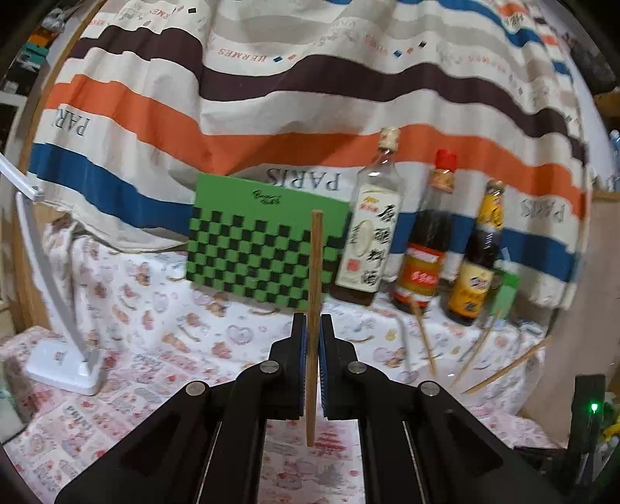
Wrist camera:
### distance camera the spot at pixel <146, 111>
Somewhere near 0.23m.

### please estimate depth for the patterned tablecloth @ <155, 330>
0.30m or so.

### How distant is the spot at pixel <328, 80> from the green checkered board @ <248, 240>?
Looks like 0.25m.

### Estimate the distance between the camera and the green checkered board @ <248, 240>.
The green checkered board @ <248, 240> sits about 0.26m away.

